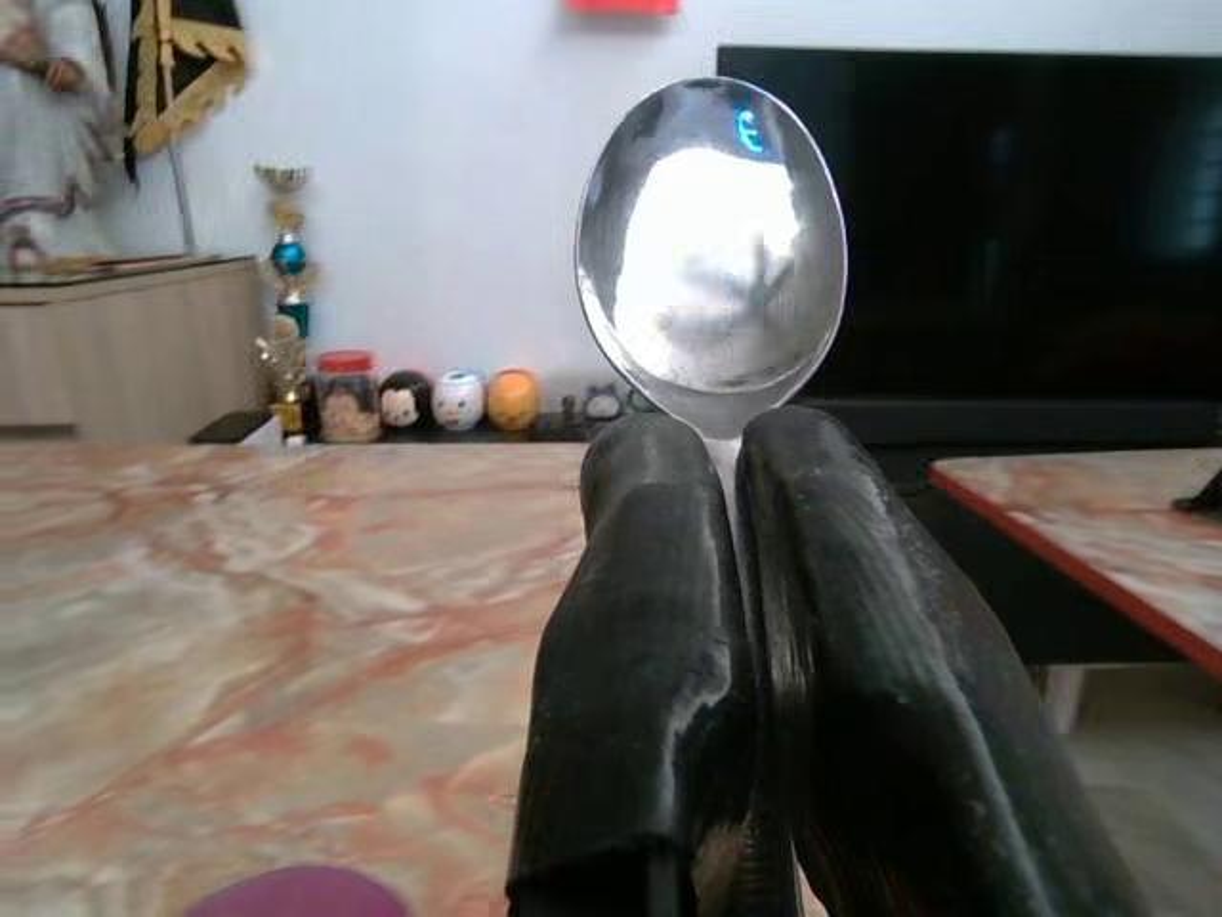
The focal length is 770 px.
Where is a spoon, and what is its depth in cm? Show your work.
Location: (711, 241)
Endpoints: (638, 389), (792, 114)
Span in pixels = √((792 - 638)² + (389 - 114)²) = 315 px
Real span ≈ 5.0 cm
Distance = focal length · real span / span in pixels = 770 · 5.0 / 315 = 12.2 cm
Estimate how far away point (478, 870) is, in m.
0.313
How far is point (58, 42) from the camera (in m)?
1.218
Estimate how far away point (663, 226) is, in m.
0.113
